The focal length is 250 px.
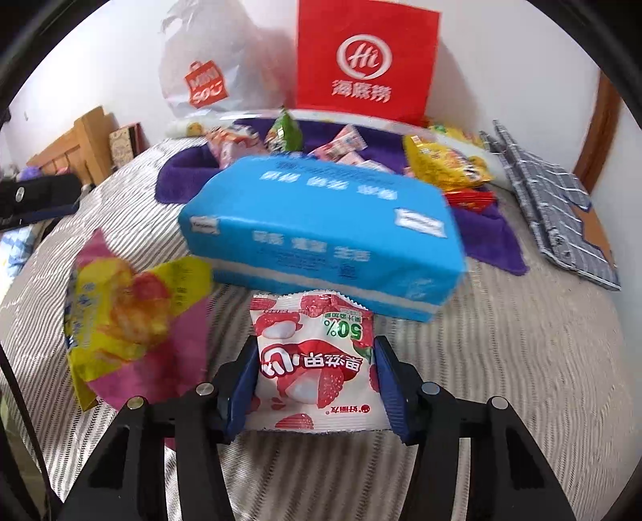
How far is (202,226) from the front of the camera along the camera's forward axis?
11.9 centimetres

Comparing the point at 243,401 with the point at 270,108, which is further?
the point at 270,108

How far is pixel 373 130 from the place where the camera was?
1.009 feet

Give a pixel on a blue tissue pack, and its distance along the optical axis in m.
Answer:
[321, 224], 0.113 m

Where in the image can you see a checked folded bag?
(557, 200)

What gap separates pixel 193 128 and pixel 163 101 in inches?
12.67

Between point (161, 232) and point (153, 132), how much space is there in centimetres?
65.5

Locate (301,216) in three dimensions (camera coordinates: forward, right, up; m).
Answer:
(0.115, -0.007, 0.030)

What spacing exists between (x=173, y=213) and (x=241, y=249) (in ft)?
0.481

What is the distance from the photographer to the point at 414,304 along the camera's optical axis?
0.424 feet

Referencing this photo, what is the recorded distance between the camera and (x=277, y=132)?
9.74 inches

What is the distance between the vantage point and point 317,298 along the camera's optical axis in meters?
0.124

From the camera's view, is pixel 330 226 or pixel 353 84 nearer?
pixel 330 226

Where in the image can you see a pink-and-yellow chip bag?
(120, 320)

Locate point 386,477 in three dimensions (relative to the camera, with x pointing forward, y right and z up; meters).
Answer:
(0.087, 0.034, -0.097)

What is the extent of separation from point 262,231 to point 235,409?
0.079 metres

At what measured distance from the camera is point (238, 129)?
0.730ft

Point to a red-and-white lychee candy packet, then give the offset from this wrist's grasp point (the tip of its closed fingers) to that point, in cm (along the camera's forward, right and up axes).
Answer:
(315,366), offset (-3.1, -0.2, 0.0)

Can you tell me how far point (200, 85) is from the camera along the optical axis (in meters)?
0.314

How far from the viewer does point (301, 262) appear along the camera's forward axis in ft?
0.406

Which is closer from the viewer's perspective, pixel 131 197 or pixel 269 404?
pixel 269 404
